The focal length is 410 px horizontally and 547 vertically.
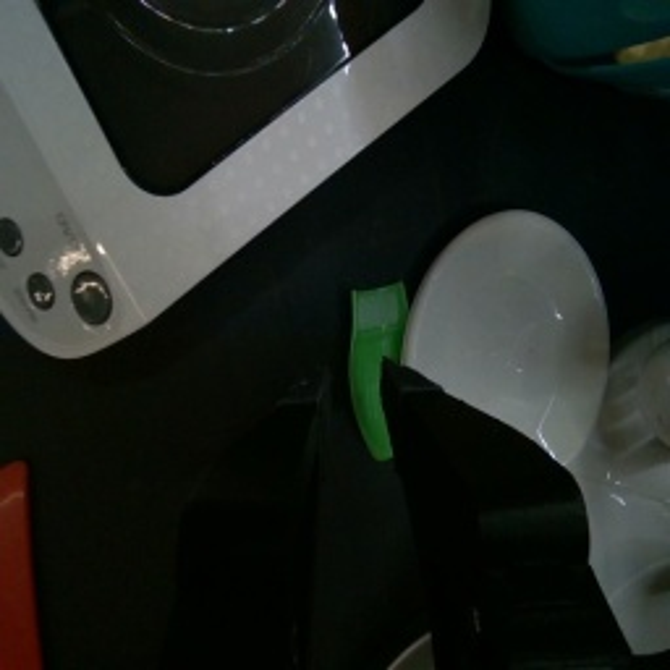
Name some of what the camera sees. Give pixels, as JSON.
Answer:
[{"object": "corn shuck", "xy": [372, 370]}, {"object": "white spoon", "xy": [514, 333]}, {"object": "white scale", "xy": [187, 134]}]

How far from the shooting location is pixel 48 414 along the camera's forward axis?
0.521ft

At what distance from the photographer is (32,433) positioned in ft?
0.52

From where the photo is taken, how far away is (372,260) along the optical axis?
18.5 centimetres

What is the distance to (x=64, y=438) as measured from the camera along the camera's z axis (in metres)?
0.16
